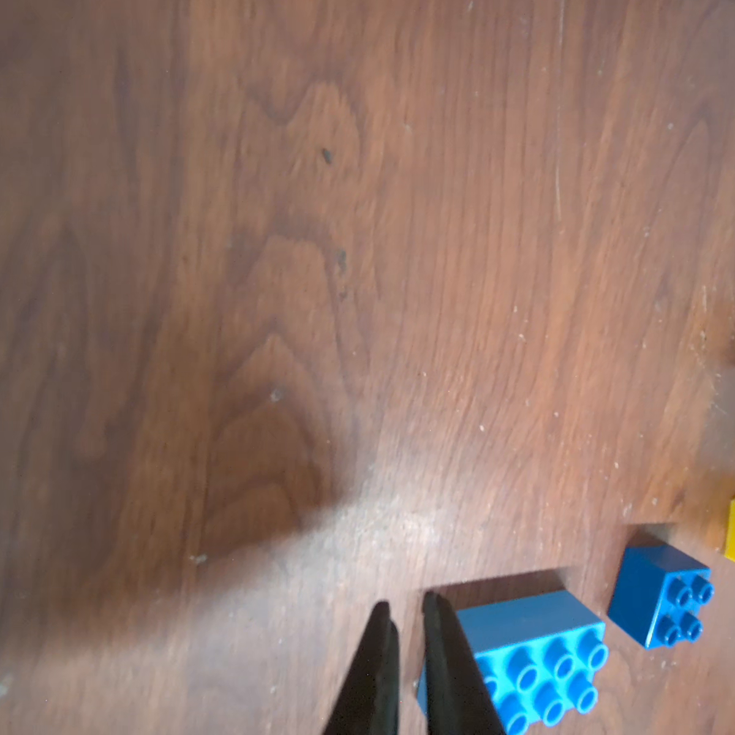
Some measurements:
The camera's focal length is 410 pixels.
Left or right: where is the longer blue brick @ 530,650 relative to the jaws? Right
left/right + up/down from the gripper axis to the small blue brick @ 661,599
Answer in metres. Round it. 0.10 metres to the right, 0.06 metres down
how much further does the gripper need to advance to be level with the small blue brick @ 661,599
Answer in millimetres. 45 millimetres
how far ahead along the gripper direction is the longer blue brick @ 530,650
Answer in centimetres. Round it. 2 centimetres
